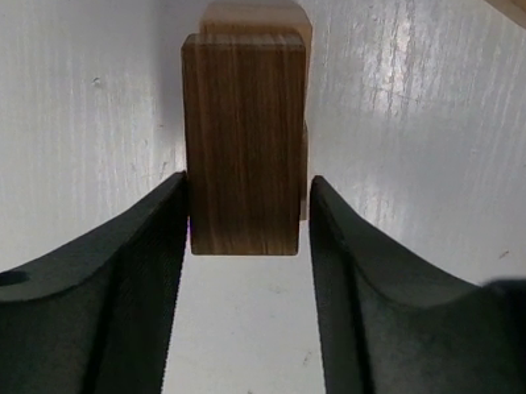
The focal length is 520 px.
1. Quick check: is the dark brown block at <244, 140> narrow enough for fingers that open to 1 centimetre?
1: No
2: Yes
1
2. Going from the light tan block at <257, 16> to the dark brown block at <244, 140>, what are the camera-frame left/right, up/down and forward/back distances?
1: 0 centimetres to the left, then 3 centimetres down, then 1 centimetre back
2: 0 centimetres to the left, then 3 centimetres up, then 1 centimetre back
1
